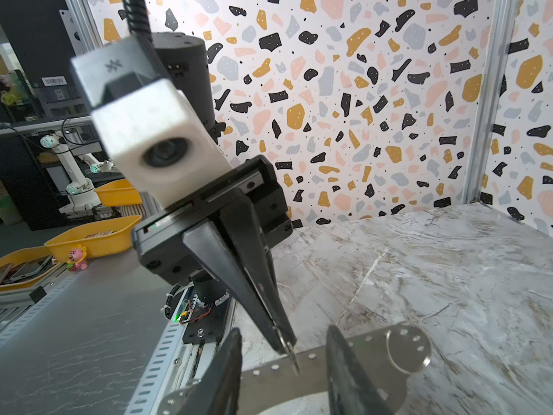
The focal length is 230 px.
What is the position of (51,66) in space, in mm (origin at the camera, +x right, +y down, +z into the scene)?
(-636, -374, 677)

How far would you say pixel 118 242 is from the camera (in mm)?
718

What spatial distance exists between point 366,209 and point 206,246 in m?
0.722

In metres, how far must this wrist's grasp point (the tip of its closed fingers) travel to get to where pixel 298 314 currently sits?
0.363

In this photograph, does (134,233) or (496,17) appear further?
(496,17)

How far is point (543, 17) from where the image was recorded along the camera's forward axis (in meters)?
0.485

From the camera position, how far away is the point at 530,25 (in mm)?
513

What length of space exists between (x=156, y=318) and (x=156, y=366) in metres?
0.107

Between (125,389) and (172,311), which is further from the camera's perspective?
(172,311)

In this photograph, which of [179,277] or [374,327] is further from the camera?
[374,327]

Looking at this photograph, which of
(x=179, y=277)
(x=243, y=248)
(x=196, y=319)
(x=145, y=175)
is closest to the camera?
(x=145, y=175)

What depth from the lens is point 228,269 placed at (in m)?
0.127

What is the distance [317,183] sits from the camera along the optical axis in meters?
0.742

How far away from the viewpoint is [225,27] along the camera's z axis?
60.0cm

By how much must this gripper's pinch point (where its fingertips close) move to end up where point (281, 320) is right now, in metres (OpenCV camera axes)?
(-0.001, 0.003, 0.022)

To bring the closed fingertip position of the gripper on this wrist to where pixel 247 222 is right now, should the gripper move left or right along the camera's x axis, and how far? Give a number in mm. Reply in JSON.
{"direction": "left", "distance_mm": 21}

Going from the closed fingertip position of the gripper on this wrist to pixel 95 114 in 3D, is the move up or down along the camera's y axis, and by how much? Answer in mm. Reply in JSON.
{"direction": "up", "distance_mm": 80}

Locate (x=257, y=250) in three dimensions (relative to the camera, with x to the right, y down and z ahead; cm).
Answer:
(-1.0, 2.2, 13.1)

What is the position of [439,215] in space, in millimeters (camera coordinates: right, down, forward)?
(472, 21, 655)

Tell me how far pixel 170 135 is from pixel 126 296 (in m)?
0.590

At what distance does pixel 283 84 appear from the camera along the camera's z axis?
0.646 meters

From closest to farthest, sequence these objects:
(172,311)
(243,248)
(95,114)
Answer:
(95,114)
(243,248)
(172,311)

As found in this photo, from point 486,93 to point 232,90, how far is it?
0.701 metres

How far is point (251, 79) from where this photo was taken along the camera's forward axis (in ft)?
2.106

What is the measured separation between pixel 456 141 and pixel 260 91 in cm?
60.3

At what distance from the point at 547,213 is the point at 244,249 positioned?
2.546 feet

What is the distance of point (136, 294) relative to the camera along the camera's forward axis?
0.553 m
